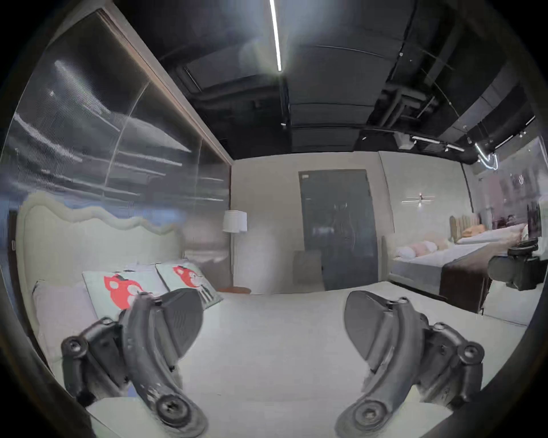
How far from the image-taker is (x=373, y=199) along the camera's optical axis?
285.3cm

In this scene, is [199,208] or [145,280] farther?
[199,208]

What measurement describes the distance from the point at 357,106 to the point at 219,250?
3079mm

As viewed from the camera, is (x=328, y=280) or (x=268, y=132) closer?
(x=328, y=280)

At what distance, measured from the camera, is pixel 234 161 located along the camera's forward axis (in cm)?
328.8

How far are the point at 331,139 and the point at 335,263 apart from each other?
232.6 centimetres

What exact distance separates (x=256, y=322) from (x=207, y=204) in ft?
6.15

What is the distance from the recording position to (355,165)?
3.00 metres

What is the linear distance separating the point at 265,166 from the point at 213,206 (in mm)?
1399

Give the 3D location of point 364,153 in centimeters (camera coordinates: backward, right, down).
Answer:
(-302.5, 197.4, -142.3)

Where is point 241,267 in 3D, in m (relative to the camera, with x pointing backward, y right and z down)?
(-2.845, -0.614, 0.899)

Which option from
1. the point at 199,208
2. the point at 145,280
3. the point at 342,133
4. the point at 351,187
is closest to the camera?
the point at 145,280

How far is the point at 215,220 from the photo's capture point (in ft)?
8.05

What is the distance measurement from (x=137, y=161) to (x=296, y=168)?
270.9 cm

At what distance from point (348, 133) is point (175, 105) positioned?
2.77 metres

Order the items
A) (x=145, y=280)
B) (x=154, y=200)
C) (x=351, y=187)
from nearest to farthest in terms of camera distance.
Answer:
(x=145, y=280) < (x=154, y=200) < (x=351, y=187)

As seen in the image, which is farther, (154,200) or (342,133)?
(342,133)

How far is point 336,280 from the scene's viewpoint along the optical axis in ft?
8.87

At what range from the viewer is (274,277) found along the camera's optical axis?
2780 mm

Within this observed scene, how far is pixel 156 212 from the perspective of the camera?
3.963 feet

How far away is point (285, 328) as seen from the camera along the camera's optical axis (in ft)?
2.27

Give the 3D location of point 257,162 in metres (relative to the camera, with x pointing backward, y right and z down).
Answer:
(-3.232, -0.358, -1.158)

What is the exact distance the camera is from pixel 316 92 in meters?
1.66
